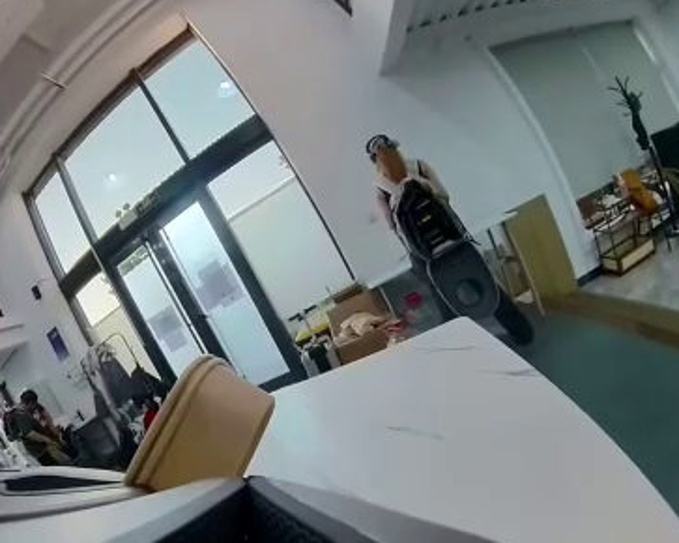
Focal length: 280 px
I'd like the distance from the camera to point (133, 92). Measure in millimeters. It's 3068 mm away.
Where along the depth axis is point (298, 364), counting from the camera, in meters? Estimated at 3.108 m.
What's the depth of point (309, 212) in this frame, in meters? I'd say 3.109 m.
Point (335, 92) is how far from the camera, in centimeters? Roughly 286.6 cm.
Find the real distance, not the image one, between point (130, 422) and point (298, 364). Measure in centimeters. 243.4 cm or so.
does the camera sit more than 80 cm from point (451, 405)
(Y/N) N
